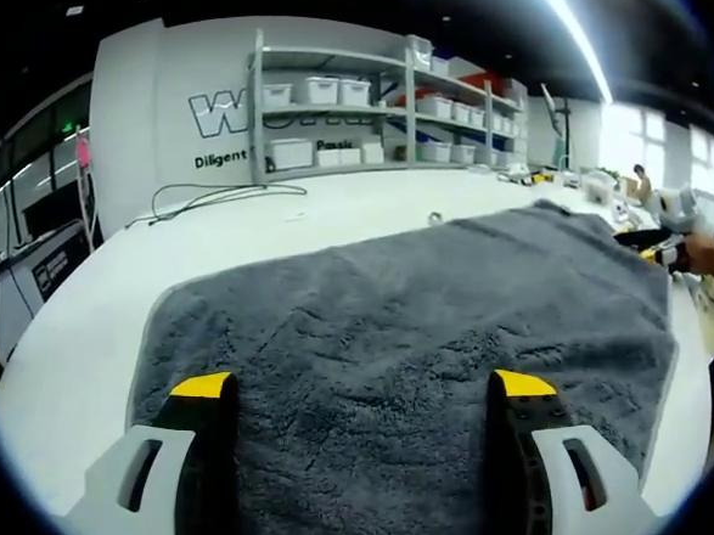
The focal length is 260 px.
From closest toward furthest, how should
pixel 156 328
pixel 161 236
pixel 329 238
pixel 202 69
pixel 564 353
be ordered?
pixel 564 353, pixel 156 328, pixel 329 238, pixel 161 236, pixel 202 69

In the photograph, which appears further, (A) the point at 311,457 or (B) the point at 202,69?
(B) the point at 202,69

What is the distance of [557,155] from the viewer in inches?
56.72

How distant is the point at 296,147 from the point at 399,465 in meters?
2.406

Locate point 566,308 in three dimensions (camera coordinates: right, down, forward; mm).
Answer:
(160, 32, 149)

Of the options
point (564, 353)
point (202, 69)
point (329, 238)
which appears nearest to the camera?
point (564, 353)

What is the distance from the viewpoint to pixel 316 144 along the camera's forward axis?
2546 mm

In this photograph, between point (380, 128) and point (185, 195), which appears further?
point (380, 128)

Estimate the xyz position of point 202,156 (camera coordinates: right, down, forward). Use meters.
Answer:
(-1.489, -1.058, 1.990)

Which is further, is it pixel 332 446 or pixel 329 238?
pixel 329 238

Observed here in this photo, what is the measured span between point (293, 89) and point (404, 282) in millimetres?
2418

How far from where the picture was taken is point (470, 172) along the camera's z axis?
126.2cm

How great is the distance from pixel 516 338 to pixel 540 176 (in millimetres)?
1072

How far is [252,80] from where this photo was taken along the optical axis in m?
1.883

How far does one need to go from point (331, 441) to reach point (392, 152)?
3.278 metres

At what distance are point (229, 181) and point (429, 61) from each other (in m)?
2.578

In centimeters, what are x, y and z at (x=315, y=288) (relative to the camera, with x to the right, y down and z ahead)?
(-3.1, 1.6, 19.3)

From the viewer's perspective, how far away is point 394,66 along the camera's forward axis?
2.022m

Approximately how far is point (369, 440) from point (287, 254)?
0.224 m

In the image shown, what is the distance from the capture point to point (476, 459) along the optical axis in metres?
0.074

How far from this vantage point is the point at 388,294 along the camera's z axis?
0.183 metres

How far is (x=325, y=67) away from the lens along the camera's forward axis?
2.057 m

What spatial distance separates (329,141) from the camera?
102.39 inches
